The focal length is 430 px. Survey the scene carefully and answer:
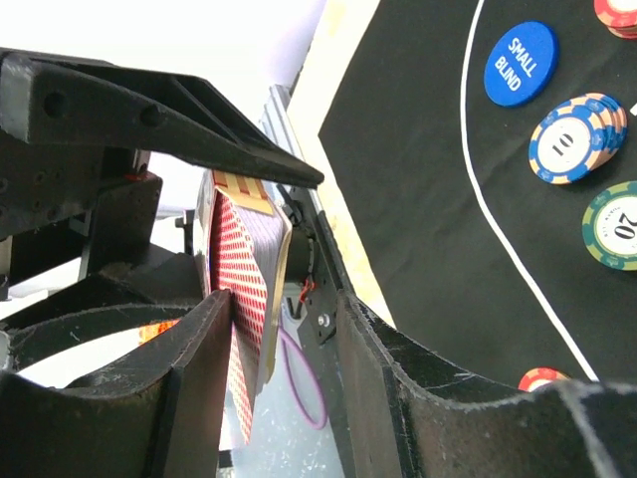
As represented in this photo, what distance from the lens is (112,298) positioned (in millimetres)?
180

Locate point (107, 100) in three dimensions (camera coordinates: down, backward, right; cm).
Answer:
(-4.4, -13.3, -6.7)

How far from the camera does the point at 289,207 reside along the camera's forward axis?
545 mm

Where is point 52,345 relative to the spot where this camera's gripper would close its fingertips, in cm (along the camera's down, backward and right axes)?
(1.3, -1.3, -9.2)

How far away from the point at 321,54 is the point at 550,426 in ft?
1.766

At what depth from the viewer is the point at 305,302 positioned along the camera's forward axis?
0.509 m

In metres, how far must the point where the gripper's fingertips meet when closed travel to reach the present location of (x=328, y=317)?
0.316

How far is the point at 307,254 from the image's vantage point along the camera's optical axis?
0.483 metres

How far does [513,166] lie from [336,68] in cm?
27.2

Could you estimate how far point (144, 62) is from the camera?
1.873 ft

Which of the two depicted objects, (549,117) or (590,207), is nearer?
(590,207)

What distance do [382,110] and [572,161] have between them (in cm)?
20.4

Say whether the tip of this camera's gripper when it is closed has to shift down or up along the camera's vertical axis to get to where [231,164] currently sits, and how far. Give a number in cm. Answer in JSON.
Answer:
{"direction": "up", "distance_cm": 5.7}

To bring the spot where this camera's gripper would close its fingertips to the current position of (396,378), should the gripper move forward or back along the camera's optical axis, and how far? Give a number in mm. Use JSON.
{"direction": "back", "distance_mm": 71}

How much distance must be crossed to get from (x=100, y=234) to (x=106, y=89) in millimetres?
79

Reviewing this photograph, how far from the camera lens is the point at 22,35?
497 mm

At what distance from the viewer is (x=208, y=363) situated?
3.79 inches

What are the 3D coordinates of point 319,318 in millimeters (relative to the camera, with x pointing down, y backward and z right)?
(85, -467, 1)

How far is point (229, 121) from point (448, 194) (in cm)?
18.6

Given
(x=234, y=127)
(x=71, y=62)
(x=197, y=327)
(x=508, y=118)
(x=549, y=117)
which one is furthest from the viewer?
(x=508, y=118)

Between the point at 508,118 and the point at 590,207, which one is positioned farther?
the point at 508,118

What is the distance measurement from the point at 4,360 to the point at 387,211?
30.7cm

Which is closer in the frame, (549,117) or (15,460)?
(15,460)

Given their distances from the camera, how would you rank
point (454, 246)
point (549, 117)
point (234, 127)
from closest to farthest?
point (234, 127) < point (549, 117) < point (454, 246)

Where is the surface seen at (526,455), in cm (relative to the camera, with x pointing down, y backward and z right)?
(2.0, -4.0, 1.9)

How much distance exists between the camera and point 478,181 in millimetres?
300

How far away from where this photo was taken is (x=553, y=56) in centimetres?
25.1
